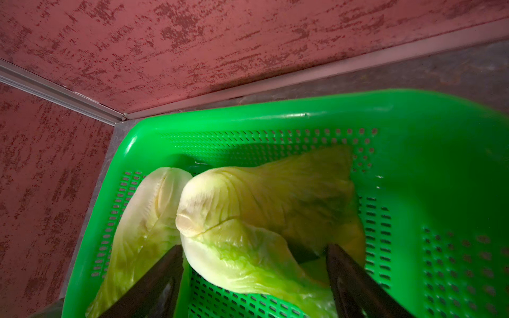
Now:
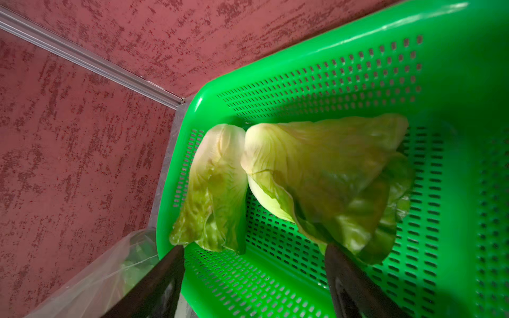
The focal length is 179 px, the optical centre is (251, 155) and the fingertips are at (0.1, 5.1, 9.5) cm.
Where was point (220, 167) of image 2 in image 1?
[155, 233]
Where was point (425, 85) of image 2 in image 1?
[377, 163]
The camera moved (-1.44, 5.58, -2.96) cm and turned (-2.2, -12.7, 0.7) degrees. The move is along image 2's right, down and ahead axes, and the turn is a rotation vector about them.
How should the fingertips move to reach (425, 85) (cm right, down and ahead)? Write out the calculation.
Match in image 1: (377, 163)
Lens distortion: small
Without the rotation = (377, 163) rotated by (2.2, 12.7, -0.7) degrees = (449, 155)
Disparity in y = 155 − 85 = 70 px
Pixels from centre = 155 − 155 = 0 px
Depth = (focal length × move down − pixels from centre × move ahead) / disparity = (179 × 5.58 − 0 × (-2.96)) / 70 = (998.82 − 0) / 70 = 998.82 / 70 = 14.3 cm
Right of the camera ≈ 14.0 cm
Down from the camera ≈ -5.2 cm
From the fingertips = (right, down, depth) − fingertips = (14.0, -5.2, 14.3) − (0.1, 5.1, 9.5) = (13.9, -10.3, 4.8) cm
Between the fingers? no
